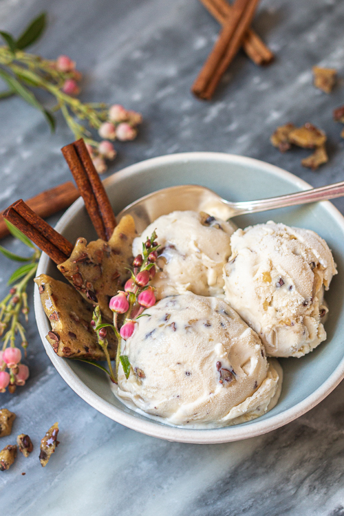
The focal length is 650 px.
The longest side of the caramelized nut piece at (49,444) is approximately 19 mm.
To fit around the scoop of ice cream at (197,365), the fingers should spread 63 mm.
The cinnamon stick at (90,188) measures 11 mm across.
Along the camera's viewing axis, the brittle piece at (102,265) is 271 mm out.
